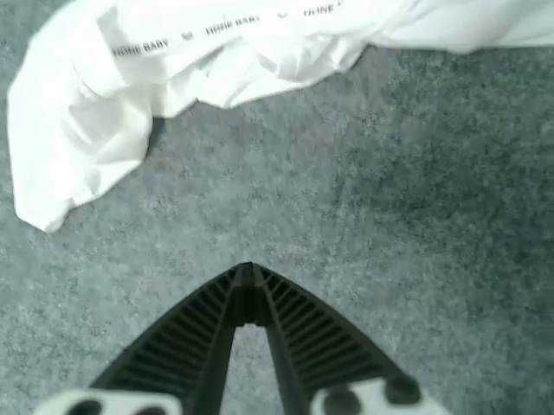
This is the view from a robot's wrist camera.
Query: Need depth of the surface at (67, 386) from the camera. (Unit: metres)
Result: Roughly 0.245 metres from the viewpoint.
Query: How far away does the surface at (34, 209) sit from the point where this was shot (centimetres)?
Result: The camera is 23.7 centimetres from the surface at (34, 209).
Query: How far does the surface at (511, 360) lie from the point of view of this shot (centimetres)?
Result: Looks like 20.9 centimetres.
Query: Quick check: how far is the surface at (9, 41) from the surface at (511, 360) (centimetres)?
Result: approx 35.3 centimetres
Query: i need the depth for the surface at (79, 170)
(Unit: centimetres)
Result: I'd estimate 22.6 centimetres.
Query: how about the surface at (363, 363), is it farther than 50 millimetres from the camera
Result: Yes
